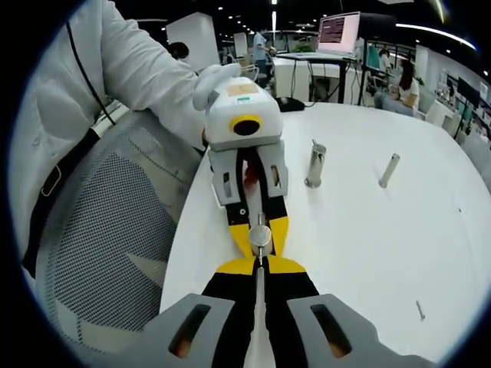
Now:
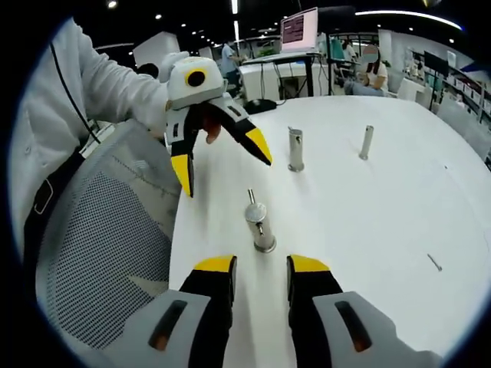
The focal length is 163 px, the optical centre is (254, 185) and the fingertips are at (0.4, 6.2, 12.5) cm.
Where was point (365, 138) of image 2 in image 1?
[389, 166]
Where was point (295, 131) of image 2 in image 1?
[319, 147]
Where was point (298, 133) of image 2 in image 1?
[322, 150]
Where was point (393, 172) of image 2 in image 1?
[408, 207]
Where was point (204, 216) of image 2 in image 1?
[212, 212]
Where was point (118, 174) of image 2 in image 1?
[131, 155]
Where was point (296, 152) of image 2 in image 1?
[315, 169]
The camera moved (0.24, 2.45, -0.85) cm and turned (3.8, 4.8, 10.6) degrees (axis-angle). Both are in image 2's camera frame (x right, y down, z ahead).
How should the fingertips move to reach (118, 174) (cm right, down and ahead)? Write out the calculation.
Same point in image 1: (131, 155)
Lens distortion: too large to triangulate
Depth: about 19.2 cm
Right of the camera: about -21.8 cm
Down from the camera: about -1.8 cm
From the fingertips = (right, down, depth) - fingertips = (-21.8, -1.8, 19.2) - (0.4, 6.2, 12.5) = (-22.2, -8.0, 6.7) cm
If I closed now, would that point be between the fingertips? no
